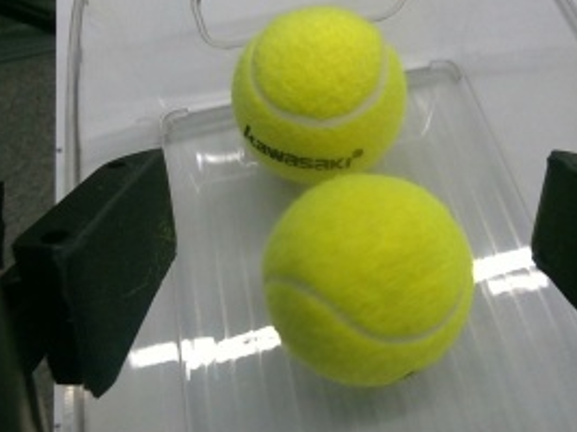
Looking through the camera, the tray at (537,389) is about 156 millimeters away.
The point at (476,210) lies at roughly 197 millimeters from the camera.
The tray at (537,389) and the point at (524,189) are 85 millimeters apart.
The point at (152,182) sits 93 millimeters from the camera.
